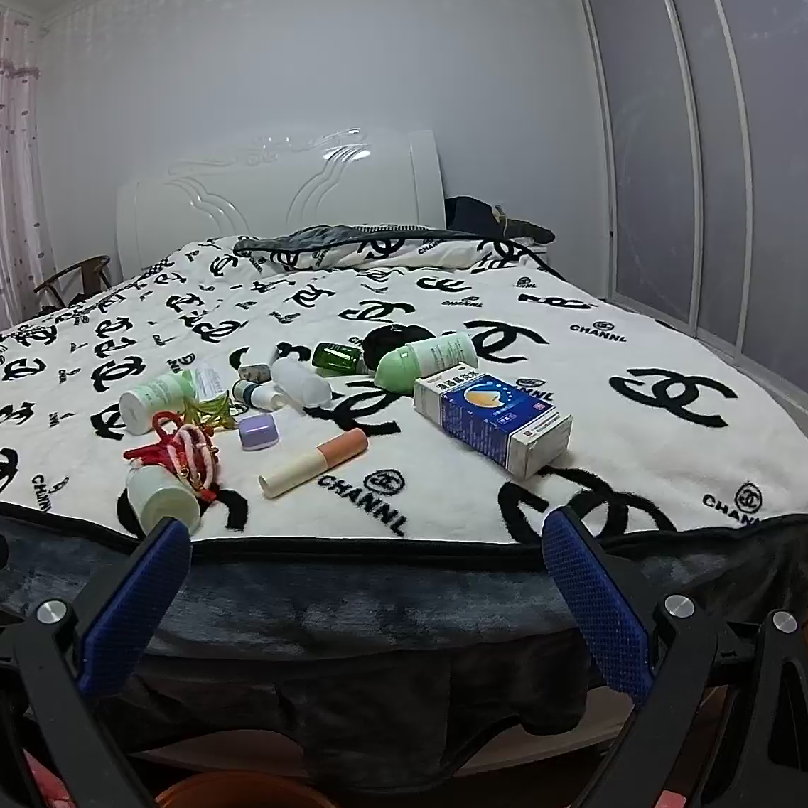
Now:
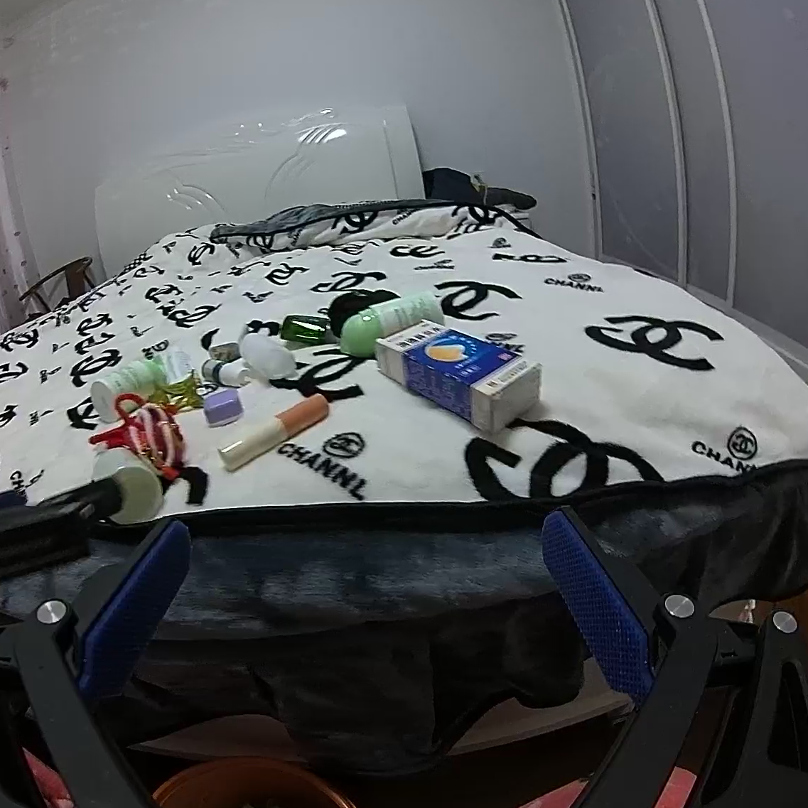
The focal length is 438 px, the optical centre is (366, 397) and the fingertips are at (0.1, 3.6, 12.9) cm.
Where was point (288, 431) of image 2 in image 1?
[328, 463]
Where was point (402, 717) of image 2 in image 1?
[411, 739]
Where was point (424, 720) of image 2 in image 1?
[431, 743]
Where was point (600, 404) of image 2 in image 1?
[622, 455]
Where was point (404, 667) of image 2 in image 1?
[422, 693]
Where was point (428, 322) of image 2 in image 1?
[464, 365]
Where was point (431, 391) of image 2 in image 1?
[467, 434]
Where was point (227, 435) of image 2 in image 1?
[263, 461]
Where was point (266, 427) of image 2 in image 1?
[307, 457]
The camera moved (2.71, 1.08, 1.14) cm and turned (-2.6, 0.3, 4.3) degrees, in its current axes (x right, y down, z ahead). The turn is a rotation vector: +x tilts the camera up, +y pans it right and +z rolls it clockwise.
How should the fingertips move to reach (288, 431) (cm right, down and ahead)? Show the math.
In image 1: (328, 463)
Lens distortion: small
Corrected for the turn = (328, 463) rotated by (2.6, -0.3, -4.3) degrees = (330, 446)
Shift in x = 330 - 288 = 42 px
Pixels from centre = 330 - 366 = -36 px
Depth = (focal length * move right - pixels from centre * move ahead) / shift = (438 * 2.71 - (-36) * 1.14) / 42 = (1186.98 - (-41.04)) / 42 = 1228.02 / 42 = 29.2 cm
Right of the camera = (x - centre x) * depth / focal length = (288 - 366) * 29.2 / 438 = -5.2 cm
Down from the camera = (y - centre y) * depth / focal length = (431 - 397) * 29.2 / 438 = 2.3 cm
Offset = (right, down, depth) - fingertips = (-5.2, 2.3, 29.2) - (0.1, 3.6, 12.9) = (-5.3, -1.3, 16.3) cm
If I closed now, would that point be between the fingertips? no
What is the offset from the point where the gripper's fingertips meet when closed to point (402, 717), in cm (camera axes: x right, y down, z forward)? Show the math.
In image 1: (411, 739)
Lens distortion: too large to triangulate
Estimated depth ≈ 23.4 cm
Right of the camera ≈ 2.4 cm
Down from the camera ≈ 21.3 cm
Offset = (right, down, depth) - fingertips = (2.4, 21.3, 23.4) - (0.1, 3.6, 12.9) = (2.3, 17.7, 10.5) cm
If I closed now, would that point be between the fingertips? no
